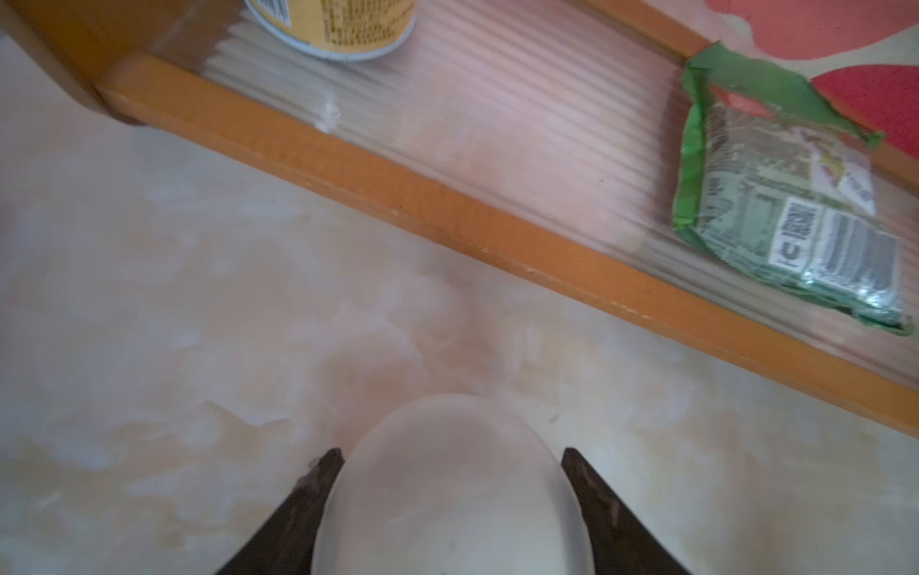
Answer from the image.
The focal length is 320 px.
Input: How far are the pincers' tips from the rack at pixel 448,213? Round it. It may not be in the frame, in which case answer "None".
Output: 8 cm.
